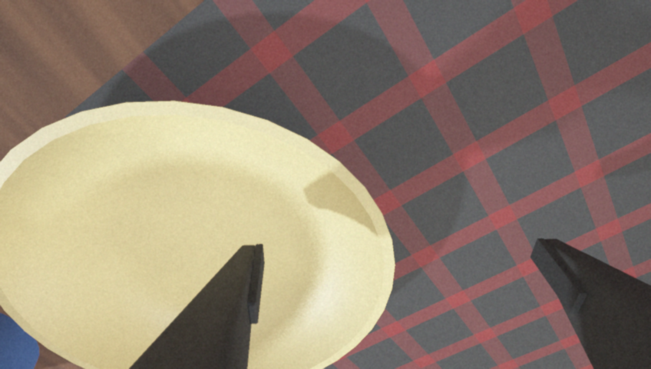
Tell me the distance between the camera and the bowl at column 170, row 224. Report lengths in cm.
12.1
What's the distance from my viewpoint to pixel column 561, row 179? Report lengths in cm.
12.6
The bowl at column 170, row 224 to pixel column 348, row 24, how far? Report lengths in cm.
7.7
